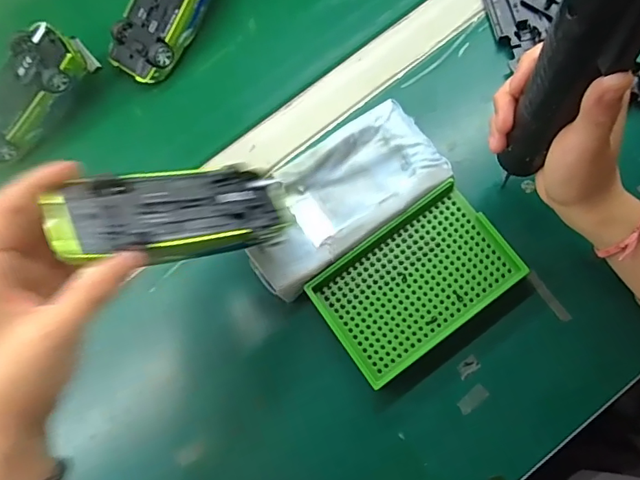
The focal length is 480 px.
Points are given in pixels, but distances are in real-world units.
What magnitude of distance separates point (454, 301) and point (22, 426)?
0.855 feet

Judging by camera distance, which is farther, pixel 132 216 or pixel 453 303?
pixel 453 303

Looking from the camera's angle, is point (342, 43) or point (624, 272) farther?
point (342, 43)

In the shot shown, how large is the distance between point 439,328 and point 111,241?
21.4 cm

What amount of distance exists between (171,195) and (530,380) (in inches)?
10.71

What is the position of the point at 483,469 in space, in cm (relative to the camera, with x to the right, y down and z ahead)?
(11.4, 16.0, 31.9)

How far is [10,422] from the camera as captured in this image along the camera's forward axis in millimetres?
257

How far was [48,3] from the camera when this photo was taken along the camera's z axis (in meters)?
0.686

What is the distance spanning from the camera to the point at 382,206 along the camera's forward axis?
13.83 inches

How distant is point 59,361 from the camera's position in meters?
0.268

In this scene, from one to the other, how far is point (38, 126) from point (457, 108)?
1.148ft

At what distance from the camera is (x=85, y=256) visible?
26.6 centimetres

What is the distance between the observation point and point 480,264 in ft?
1.122

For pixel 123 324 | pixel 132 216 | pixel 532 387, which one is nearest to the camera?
pixel 132 216

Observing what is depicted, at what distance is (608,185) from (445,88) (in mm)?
178

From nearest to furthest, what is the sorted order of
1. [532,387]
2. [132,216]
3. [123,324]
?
[132,216] → [532,387] → [123,324]

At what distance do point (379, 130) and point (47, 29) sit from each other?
28.4cm

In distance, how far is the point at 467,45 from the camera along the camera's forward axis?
0.400 m

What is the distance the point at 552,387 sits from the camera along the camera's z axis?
0.324 m

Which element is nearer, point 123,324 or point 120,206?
point 120,206

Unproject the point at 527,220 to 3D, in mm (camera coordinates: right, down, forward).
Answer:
(161, -15, 351)

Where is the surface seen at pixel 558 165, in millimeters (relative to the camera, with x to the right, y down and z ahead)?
(138, -43, 260)

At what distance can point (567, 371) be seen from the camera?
1.061ft
